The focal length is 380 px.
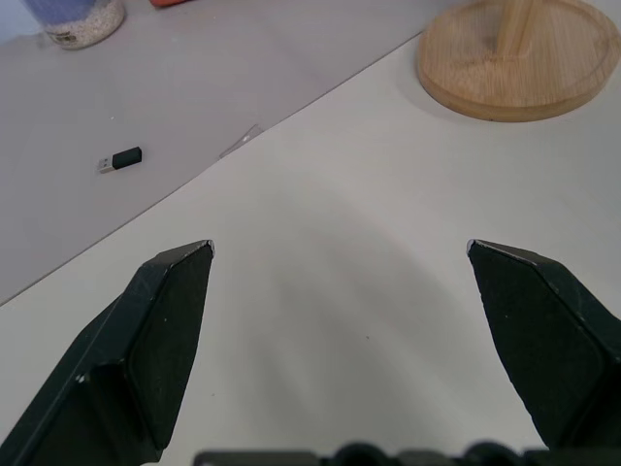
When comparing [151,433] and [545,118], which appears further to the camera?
[545,118]

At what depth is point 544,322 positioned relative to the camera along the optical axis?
7.1 centimetres

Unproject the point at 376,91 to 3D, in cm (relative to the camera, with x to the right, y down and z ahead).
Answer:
(5.0, -10.8, 28.8)

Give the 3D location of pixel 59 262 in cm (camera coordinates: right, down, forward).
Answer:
(-17.4, 2.0, 26.3)

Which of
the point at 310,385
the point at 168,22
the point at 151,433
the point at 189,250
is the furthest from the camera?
the point at 168,22

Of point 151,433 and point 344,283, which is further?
point 344,283

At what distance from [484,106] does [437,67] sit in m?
0.048

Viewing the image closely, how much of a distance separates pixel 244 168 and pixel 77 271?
132mm

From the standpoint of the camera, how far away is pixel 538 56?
257 mm

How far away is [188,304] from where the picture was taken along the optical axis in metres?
0.082

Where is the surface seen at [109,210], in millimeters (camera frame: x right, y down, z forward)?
(-147, -18, 279)

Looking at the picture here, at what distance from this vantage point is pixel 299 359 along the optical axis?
0.627 feet

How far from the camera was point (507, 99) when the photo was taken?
0.245m

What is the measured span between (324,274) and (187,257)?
0.442 feet

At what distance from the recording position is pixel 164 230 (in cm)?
25.7

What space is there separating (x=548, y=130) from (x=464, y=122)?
5.0 centimetres

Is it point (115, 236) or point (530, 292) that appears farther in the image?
point (115, 236)

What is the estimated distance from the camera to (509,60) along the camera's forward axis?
0.259 metres

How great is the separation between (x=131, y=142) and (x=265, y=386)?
233mm

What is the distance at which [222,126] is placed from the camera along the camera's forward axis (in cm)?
30.1

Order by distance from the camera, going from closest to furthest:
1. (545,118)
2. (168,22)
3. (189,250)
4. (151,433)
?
(151,433)
(189,250)
(545,118)
(168,22)

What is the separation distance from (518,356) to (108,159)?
1.046ft

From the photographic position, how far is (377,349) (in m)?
0.184
